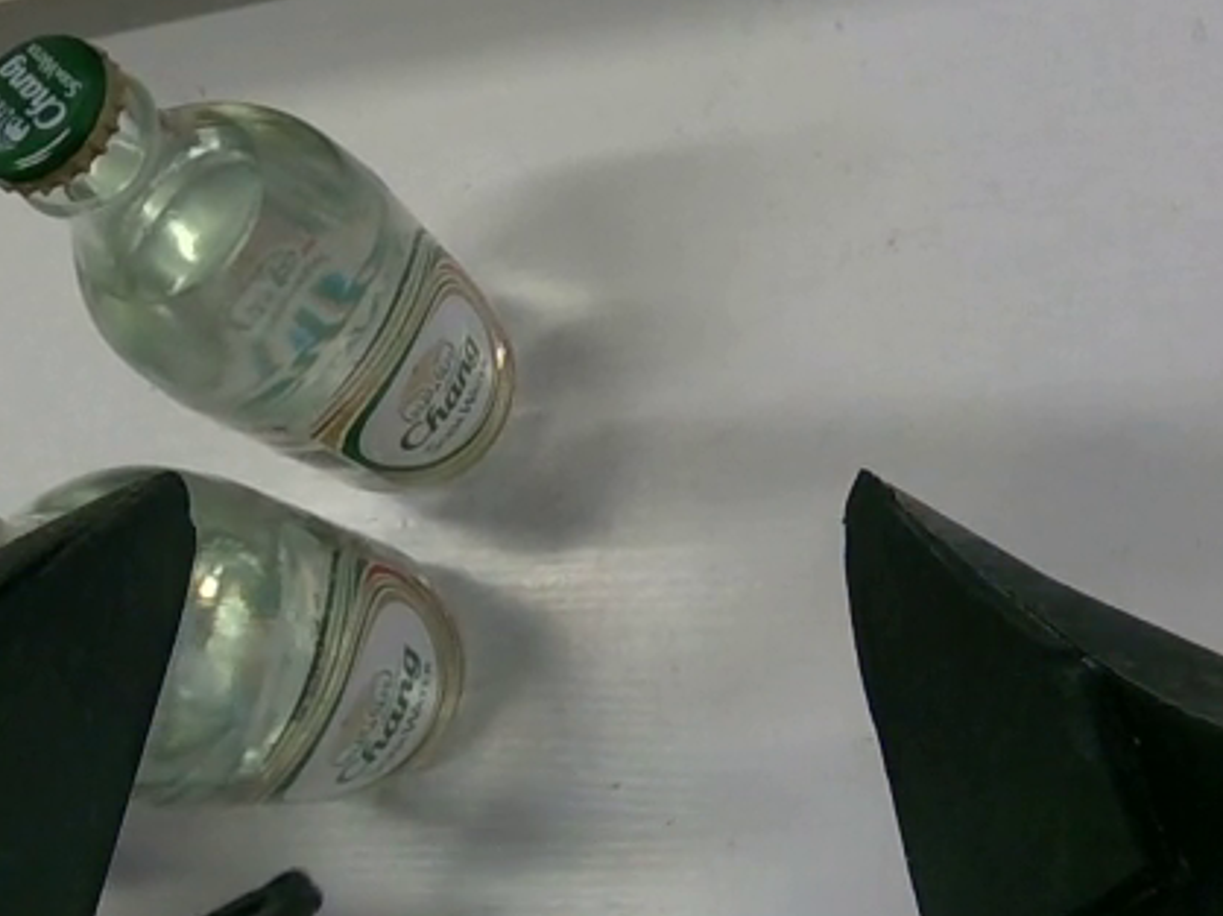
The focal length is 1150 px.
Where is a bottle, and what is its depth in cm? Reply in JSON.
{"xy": [253, 270], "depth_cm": 21.3}
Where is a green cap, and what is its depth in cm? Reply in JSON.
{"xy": [39, 118], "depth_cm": 18.1}
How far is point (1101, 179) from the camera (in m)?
0.297
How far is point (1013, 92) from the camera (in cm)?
31.2
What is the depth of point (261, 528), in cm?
21.9
